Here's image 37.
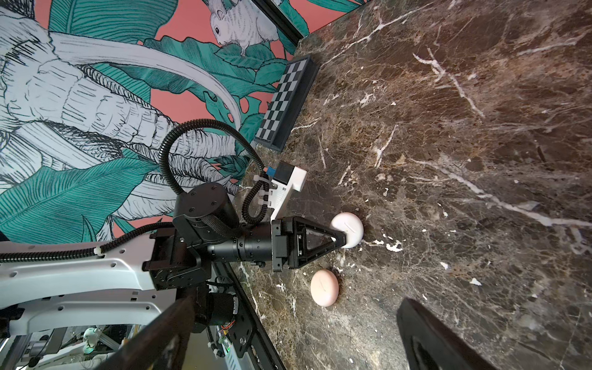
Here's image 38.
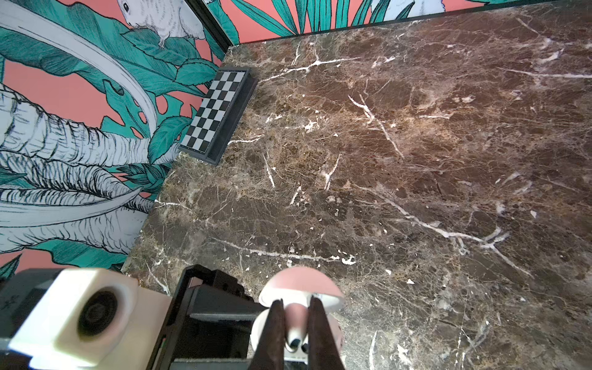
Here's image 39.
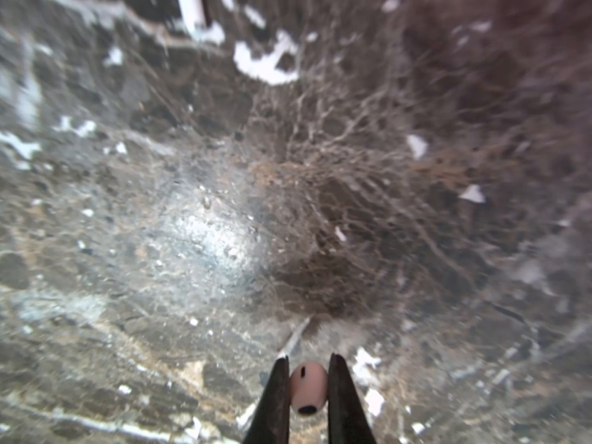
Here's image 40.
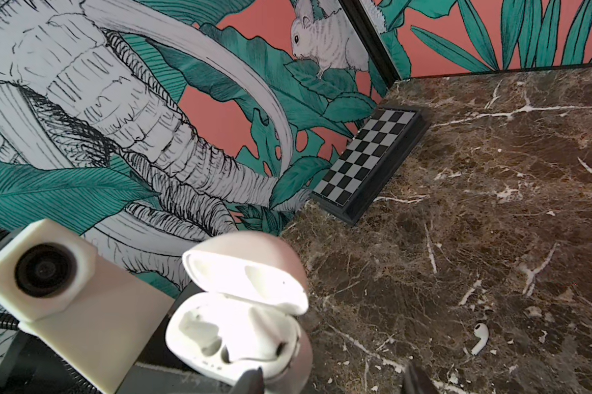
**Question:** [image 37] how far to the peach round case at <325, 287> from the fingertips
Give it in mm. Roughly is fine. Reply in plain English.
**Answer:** Around 239 millimetres, I'd say.

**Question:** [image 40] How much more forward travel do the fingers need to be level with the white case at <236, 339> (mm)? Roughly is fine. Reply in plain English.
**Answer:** Approx. 15 millimetres.

